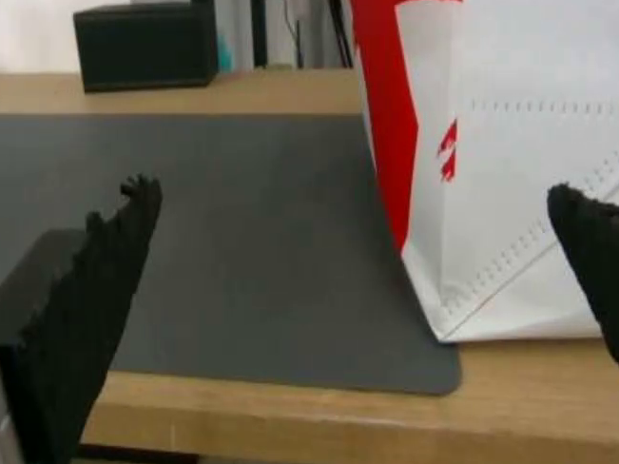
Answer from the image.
What's your best estimate of how long the black box is? No need to be exact. Spell it out. twenty-two centimetres
What's the length of the vector from the black box near (159, 44) to the bag near (561, 8)? No need to be exact. Spell it out. sixty-five centimetres
Guess how far the bag is from the lens. No need to be exact. Spell it out. twenty-three centimetres
